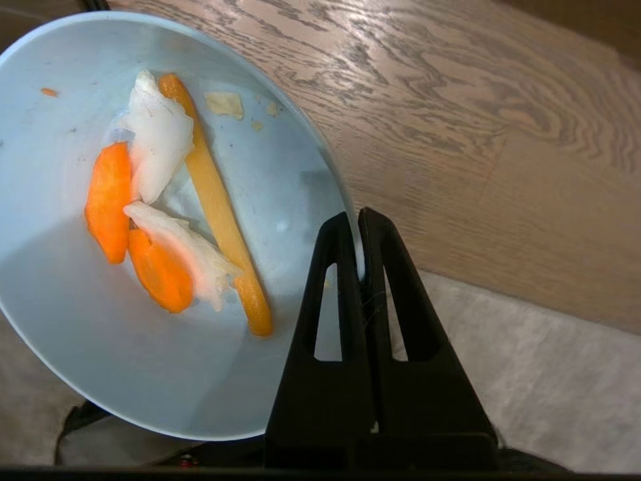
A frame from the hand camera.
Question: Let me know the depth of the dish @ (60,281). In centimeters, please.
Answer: 14.8

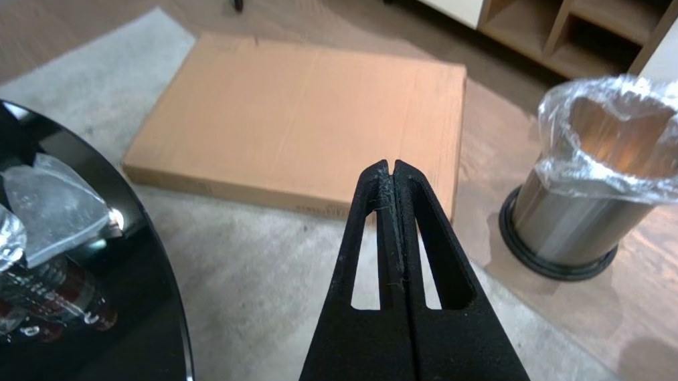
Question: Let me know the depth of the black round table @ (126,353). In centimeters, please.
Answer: 34.4

